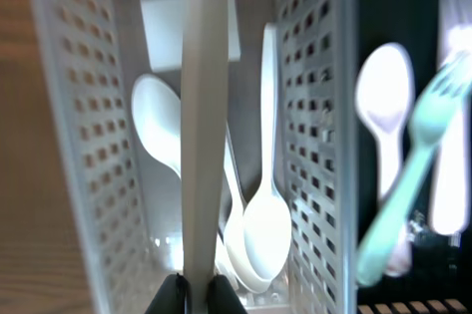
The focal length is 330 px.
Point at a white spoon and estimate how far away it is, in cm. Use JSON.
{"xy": [266, 213], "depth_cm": 23.1}
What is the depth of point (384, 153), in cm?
20.8
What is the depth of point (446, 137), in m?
0.21
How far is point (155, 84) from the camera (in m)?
0.22
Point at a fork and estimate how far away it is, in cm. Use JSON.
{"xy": [448, 89], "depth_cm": 20.0}
